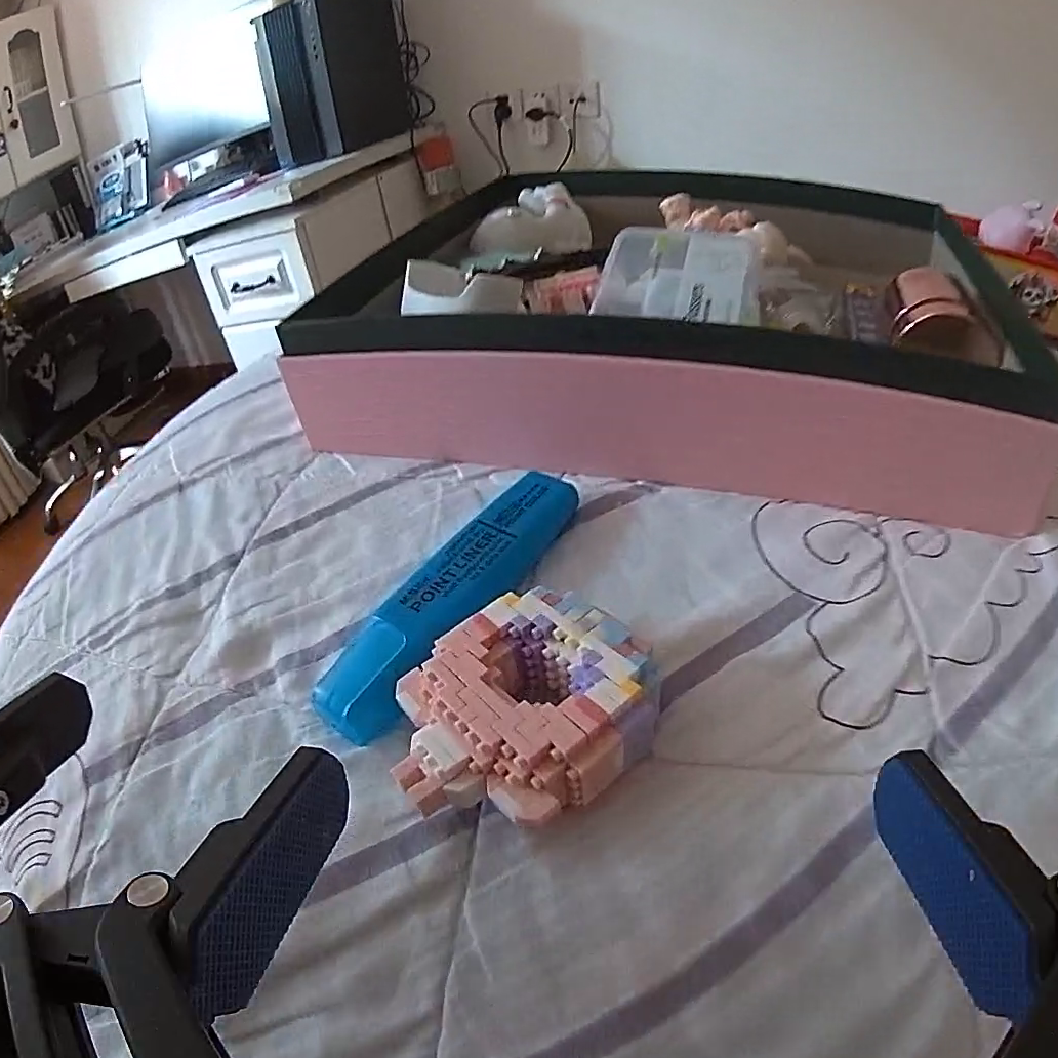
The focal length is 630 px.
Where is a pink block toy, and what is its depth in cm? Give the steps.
Location: (513, 687)
Edge pixels: (415, 804), (625, 628)
Size in pixels = √((625 − 415)² + (804 − 628)²) = 274 px
Real size ≈ 6.1 cm
Distance from the camera = focal length × real size ÷ size in pixels = 630 × 6.1 ÷ 274 = 14.0 cm
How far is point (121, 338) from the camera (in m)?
1.299
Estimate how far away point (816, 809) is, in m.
0.131
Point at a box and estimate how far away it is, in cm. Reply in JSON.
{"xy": [769, 413], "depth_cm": 18.2}
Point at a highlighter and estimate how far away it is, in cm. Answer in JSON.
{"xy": [506, 538], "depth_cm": 18.3}
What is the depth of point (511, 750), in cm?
12.5
